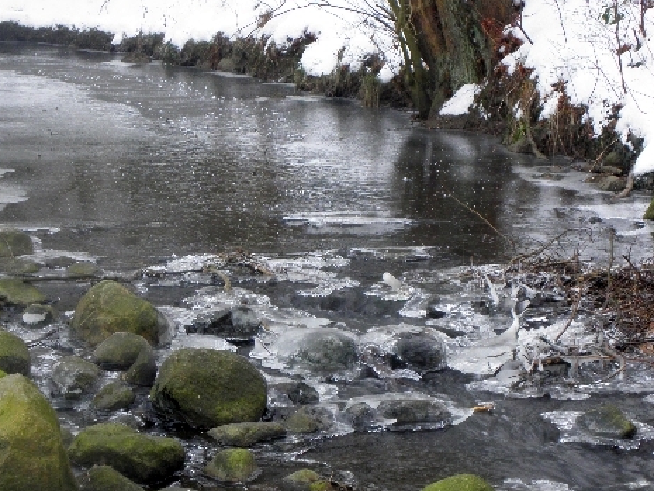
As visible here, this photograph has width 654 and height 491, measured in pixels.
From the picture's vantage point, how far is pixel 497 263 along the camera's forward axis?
8.80 m

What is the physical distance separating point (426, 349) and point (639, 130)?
7470 mm

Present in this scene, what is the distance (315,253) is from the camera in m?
9.15

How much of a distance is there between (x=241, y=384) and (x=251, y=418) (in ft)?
0.67

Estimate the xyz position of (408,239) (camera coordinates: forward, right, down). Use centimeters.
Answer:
(975, 76, -5)

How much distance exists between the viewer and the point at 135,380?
20.8 ft

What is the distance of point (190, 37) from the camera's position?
2838 cm

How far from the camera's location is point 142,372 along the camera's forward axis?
20.8 feet

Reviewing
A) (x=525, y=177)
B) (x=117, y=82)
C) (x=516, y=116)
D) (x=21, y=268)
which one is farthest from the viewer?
(x=117, y=82)

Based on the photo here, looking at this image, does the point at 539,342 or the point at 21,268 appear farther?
the point at 21,268

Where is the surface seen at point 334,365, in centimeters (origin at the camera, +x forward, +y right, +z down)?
(667, 4, 77)

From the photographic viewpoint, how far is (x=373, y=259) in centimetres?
900

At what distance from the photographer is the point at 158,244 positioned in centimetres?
942

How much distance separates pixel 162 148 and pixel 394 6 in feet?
15.7

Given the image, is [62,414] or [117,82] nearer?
[62,414]

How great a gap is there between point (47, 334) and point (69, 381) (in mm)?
1085

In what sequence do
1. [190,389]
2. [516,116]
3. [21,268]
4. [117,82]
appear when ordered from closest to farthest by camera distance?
[190,389]
[21,268]
[516,116]
[117,82]

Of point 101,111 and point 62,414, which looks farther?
point 101,111

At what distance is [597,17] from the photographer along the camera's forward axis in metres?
16.3

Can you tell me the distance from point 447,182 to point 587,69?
3724 mm

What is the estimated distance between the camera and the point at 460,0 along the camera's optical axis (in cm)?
1734

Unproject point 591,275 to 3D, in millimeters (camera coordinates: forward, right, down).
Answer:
(7621, 1921, 215)

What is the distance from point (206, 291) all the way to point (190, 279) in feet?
1.07
